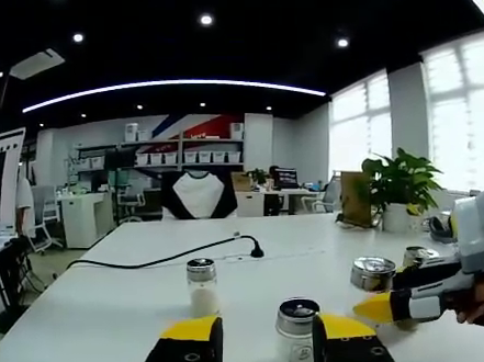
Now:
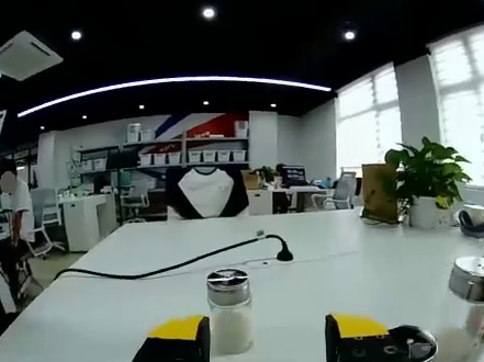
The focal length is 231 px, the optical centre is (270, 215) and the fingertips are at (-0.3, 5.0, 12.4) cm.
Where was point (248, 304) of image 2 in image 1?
[215, 284]
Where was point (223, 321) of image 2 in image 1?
[195, 301]
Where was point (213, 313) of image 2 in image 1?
[189, 293]
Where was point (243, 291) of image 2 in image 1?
[210, 273]
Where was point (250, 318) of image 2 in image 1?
[217, 294]
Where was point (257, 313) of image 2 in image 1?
[228, 297]
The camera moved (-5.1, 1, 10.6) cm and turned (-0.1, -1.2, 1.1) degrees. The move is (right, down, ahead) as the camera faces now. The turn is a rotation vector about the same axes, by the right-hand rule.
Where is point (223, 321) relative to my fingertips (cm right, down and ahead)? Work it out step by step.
Same point in image 1: (195, 301)
Lens distortion: large, but it has little effect on this depth
Without the rotation = (195, 301) rotated by (0.1, 1.2, -1.1) degrees = (202, 301)
Parallax in x = 202 - 223 = -21 px
Pixels from centre = 202 - 270 = -68 px
Depth = (focal length * move right - pixels from centre * move ahead) / parallax = (231 * (-5.1) - (-68) * 10.6) / (-21) = (-1178.1 - (-720.8)) / (-21) = -457.3 / (-21) = 21.8 cm
Right of the camera ~ -4.9 cm
Down from the camera ~ 11.0 cm
Offset = (right, down, depth) - fingertips = (-4.9, 11.0, 21.8) - (-0.3, 5.0, 12.4) = (-4.6, 6.0, 9.4) cm
Between the fingers? no
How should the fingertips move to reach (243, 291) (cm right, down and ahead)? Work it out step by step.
Same point in image 1: (210, 273)
Lens distortion: small
Without the rotation = (210, 273) rotated by (0.1, 1.2, -1.1) degrees = (216, 273)
Parallax in x = 216 - 243 = -27 px
Pixels from centre = 216 - 270 = -54 px
Depth = (focal length * move right - pixels from centre * move ahead) / parallax = (231 * (-5.1) - (-54) * 10.6) / (-27) = (-1178.1 - (-572.4)) / (-27) = -605.7 / (-27) = 22.4 cm
Right of the camera ~ -2.7 cm
Down from the camera ~ 7.7 cm
Offset = (right, down, depth) - fingertips = (-2.7, 7.7, 22.4) - (-0.3, 5.0, 12.4) = (-2.4, 2.7, 10.0) cm
Between the fingers? no
